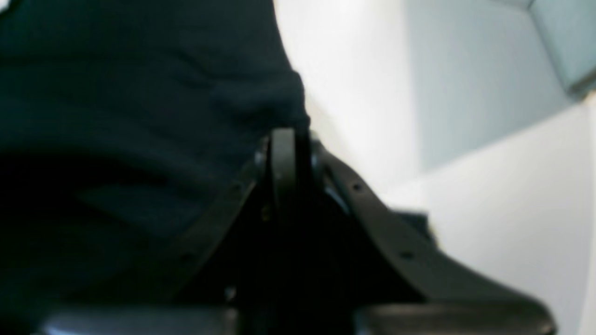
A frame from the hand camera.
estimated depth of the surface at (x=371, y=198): 3.1 inches.
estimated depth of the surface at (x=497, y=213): 5.7 inches.
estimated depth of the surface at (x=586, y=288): 5.3 inches.
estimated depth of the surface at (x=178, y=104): 5.3 inches.
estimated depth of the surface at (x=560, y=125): 7.0 inches.
